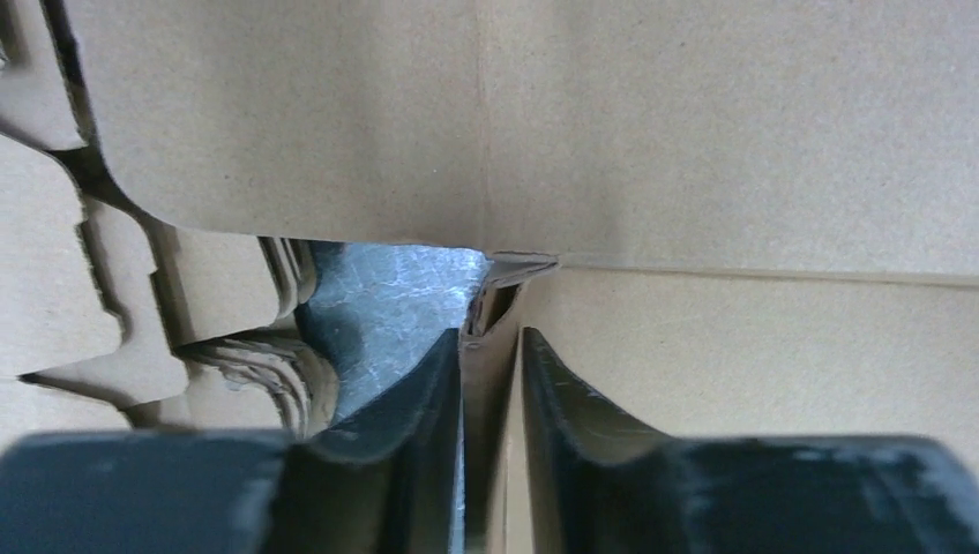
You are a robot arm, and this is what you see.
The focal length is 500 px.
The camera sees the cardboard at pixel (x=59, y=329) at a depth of 15.1 cm.
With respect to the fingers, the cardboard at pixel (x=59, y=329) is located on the left.
